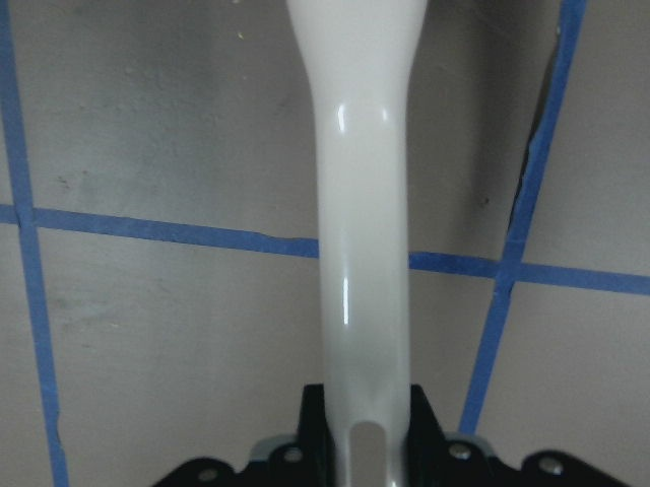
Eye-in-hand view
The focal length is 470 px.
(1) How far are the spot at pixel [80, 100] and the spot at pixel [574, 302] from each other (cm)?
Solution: approximately 25.1 cm
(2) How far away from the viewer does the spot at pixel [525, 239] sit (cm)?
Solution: approximately 22.2 cm
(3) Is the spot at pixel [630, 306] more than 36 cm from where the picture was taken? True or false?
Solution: false
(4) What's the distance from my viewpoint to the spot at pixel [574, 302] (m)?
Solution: approximately 0.232 m
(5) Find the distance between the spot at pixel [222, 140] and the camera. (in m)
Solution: approximately 0.213 m
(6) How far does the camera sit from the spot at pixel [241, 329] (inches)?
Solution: approximately 9.7 in
